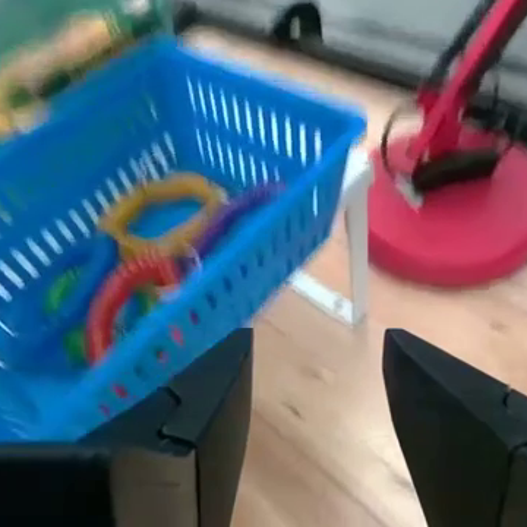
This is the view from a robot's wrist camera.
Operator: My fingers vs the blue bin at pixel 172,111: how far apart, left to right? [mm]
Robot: Left by 61 millimeters.
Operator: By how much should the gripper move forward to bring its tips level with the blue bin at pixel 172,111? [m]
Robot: 0.149 meters.
